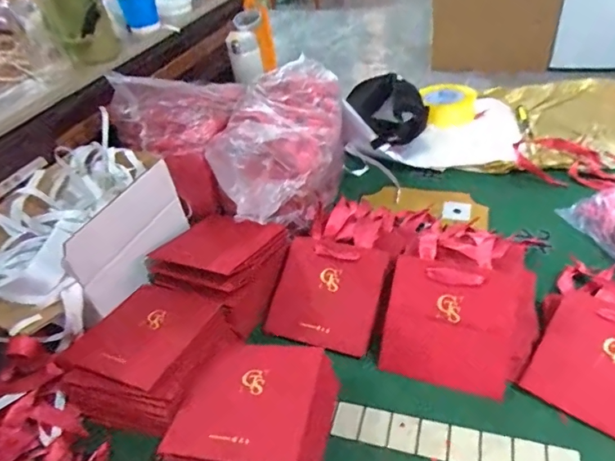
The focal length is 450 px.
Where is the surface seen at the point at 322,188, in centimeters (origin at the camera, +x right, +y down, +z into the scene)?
(2.5, -7.1, 76.3)

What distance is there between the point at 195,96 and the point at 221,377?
0.42 m

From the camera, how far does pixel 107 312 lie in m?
0.61

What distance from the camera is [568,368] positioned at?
0.48 meters

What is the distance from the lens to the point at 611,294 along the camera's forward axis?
20.75 inches

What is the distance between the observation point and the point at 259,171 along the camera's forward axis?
0.57 metres

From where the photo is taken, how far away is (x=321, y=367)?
0.51 m

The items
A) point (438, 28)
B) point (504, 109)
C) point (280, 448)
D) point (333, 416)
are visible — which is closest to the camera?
point (280, 448)

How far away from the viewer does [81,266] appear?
22.75 inches

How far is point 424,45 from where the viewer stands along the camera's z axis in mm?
2585

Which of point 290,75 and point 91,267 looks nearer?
point 91,267

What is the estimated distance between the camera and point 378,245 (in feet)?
2.03

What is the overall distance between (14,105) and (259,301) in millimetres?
463

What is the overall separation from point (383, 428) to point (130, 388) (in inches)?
10.83

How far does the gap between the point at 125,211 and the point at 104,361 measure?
184 mm

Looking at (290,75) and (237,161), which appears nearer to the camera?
(237,161)

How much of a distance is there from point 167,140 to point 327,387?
42.7cm

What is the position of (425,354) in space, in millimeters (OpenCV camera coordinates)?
(137, 144, 519)

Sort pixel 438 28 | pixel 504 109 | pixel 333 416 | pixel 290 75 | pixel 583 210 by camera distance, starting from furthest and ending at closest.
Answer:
1. pixel 438 28
2. pixel 504 109
3. pixel 290 75
4. pixel 583 210
5. pixel 333 416

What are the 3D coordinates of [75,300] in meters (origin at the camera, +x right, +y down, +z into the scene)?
(-0.271, 0.082, 0.541)

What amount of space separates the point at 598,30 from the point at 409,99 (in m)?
1.65

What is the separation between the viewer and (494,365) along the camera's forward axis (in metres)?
0.50

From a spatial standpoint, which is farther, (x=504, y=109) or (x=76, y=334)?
(x=504, y=109)
